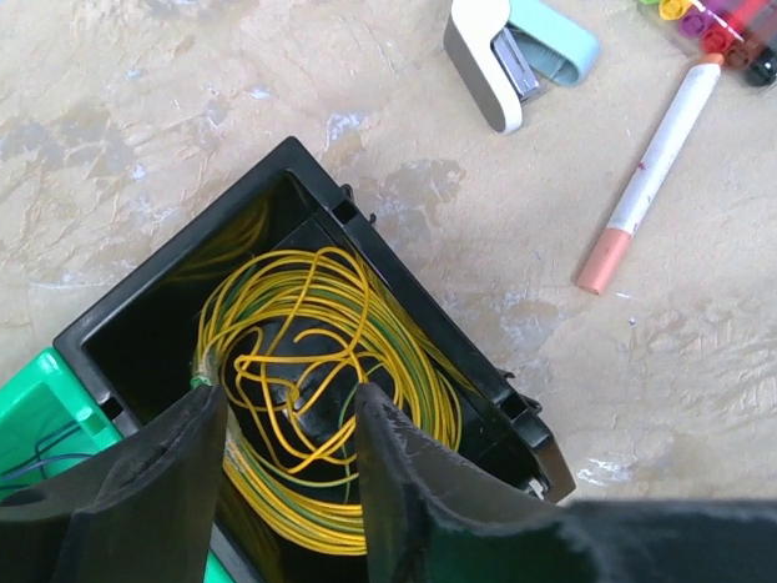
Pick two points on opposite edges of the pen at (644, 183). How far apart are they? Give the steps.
True size ≈ 12.5 cm
Edges: (587, 290), (715, 54)
Size in the image = √((715 - 587)² + (290 - 54)²) = 268 px
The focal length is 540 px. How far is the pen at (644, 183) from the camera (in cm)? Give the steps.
Depth = focal length × true size / size in the image = 540 × 12.5 / 268 = 25.2 cm
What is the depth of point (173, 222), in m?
0.280
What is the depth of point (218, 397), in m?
0.129
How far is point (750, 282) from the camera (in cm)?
24.8
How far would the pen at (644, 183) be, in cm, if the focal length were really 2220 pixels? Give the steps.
Depth = focal length × true size / size in the image = 2220 × 12.5 / 268 = 103.5 cm
